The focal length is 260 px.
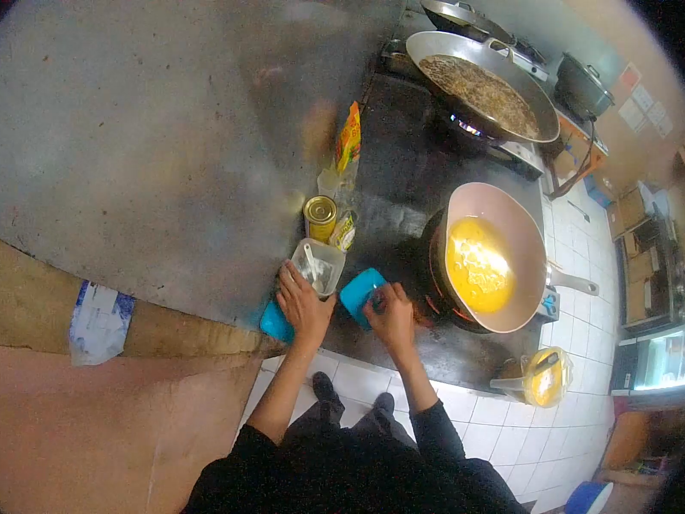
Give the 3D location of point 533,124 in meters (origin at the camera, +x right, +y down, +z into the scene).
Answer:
(0.656, -0.450, 0.632)

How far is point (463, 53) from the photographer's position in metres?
0.723

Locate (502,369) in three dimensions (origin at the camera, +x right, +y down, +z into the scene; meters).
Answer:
(0.457, 0.308, 0.592)

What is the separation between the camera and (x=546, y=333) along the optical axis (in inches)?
56.95

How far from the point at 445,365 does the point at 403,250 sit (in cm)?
32.0

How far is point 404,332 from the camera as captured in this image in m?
0.434

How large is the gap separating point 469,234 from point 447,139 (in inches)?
15.61

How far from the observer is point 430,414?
0.362m

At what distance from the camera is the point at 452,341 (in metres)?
0.617

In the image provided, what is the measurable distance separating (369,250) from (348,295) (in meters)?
0.184

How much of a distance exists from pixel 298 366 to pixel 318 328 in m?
0.086

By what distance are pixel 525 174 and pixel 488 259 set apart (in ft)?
1.903

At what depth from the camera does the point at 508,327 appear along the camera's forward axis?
0.451 meters

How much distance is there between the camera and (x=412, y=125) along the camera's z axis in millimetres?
759

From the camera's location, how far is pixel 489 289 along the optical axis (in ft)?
1.703

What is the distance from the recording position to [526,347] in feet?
2.020

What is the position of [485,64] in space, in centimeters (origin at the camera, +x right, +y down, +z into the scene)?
(60.1, -78.1, 73.4)

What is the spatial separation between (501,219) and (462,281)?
0.191 metres
